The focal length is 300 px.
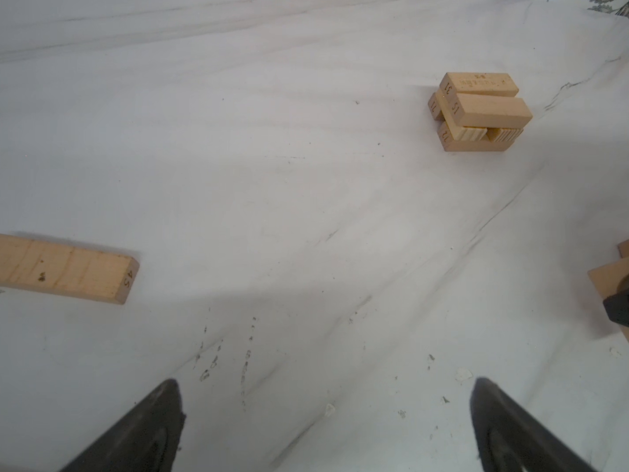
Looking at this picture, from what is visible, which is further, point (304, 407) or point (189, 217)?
point (189, 217)

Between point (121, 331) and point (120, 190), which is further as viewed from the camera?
point (120, 190)

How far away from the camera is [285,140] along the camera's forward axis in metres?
0.261

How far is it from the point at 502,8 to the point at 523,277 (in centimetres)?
45.5

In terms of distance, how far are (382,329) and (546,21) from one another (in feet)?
1.920

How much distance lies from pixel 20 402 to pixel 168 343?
0.226ft

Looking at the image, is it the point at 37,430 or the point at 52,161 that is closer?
the point at 37,430

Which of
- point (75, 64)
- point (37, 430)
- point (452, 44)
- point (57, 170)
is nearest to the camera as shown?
point (37, 430)

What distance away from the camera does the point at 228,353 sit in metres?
0.183

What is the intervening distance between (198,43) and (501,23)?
1.461ft

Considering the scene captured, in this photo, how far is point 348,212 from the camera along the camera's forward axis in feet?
0.787

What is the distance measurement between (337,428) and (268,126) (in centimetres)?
22.3

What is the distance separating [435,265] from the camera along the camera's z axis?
0.232 metres

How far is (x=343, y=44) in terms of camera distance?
0.338 meters

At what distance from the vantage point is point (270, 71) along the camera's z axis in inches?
11.67

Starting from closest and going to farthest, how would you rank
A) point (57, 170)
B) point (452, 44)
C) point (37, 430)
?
point (37, 430) → point (57, 170) → point (452, 44)

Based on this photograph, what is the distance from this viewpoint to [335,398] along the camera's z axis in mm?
181

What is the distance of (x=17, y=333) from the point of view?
0.171m

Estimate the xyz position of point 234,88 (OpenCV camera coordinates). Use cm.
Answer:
(-7.4, -12.9, 27.9)

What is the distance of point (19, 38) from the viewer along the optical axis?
260 millimetres

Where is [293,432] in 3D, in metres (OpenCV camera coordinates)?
(-0.012, 0.103, 0.171)

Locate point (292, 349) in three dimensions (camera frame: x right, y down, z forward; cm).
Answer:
(-1.4, 6.7, 18.9)

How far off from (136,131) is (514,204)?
1.111ft
